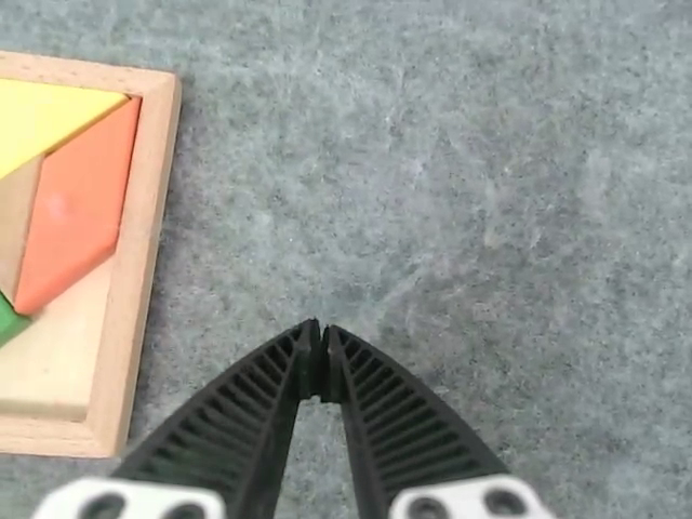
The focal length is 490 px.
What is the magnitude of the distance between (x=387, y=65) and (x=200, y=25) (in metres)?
0.071

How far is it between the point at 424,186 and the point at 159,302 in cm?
10.0

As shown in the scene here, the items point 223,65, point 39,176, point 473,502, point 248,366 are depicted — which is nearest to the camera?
point 473,502

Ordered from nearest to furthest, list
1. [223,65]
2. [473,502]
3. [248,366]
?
[473,502] → [248,366] → [223,65]

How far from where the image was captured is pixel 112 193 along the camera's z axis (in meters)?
0.157

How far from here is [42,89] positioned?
159 mm

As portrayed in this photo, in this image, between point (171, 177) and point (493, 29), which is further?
point (493, 29)

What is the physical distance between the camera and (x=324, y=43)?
0.187 metres

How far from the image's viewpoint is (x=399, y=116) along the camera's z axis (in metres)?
0.184

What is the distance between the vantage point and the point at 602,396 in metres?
0.171

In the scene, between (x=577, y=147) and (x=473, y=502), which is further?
(x=577, y=147)

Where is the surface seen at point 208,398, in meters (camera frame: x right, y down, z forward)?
(-0.027, 0.029, 0.099)

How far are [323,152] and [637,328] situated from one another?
0.129 metres

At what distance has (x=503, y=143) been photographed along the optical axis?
0.186 meters

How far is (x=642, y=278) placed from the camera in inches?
7.12

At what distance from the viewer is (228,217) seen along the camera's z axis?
170 mm

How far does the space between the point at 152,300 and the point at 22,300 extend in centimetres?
3.7

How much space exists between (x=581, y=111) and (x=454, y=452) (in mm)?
158

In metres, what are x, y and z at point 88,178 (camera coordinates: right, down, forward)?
(-0.080, -0.024, 0.157)

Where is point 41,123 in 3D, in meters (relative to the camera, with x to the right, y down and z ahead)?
(-0.095, -0.041, 0.157)

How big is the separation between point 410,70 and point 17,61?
135mm

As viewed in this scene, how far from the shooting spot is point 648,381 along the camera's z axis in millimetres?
173
